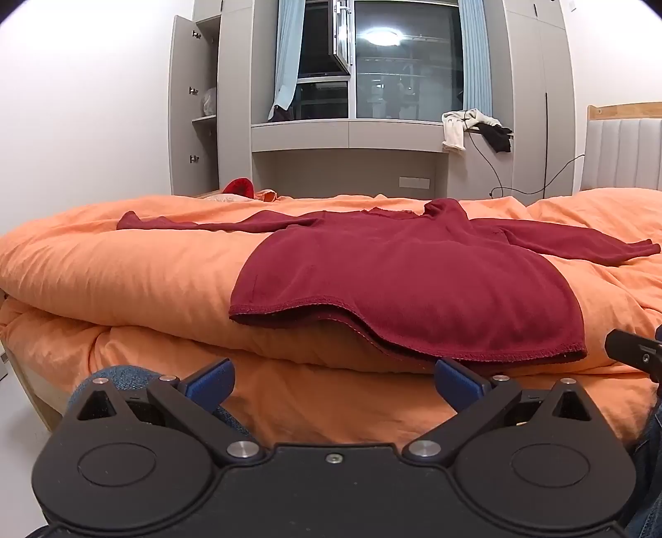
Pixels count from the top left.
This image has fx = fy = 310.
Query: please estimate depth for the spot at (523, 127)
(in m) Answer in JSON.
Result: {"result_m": 1.63}
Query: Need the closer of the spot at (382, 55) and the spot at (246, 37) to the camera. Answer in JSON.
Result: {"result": "spot at (246, 37)"}
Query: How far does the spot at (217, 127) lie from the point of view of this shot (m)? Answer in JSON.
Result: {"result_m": 1.95}
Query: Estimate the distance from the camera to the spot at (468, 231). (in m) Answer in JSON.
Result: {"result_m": 0.56}
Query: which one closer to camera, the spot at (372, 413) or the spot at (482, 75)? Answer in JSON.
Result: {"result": "spot at (372, 413)"}
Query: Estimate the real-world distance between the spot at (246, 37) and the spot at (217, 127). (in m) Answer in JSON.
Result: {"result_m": 0.75}
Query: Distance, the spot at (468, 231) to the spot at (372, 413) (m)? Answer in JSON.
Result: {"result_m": 0.42}
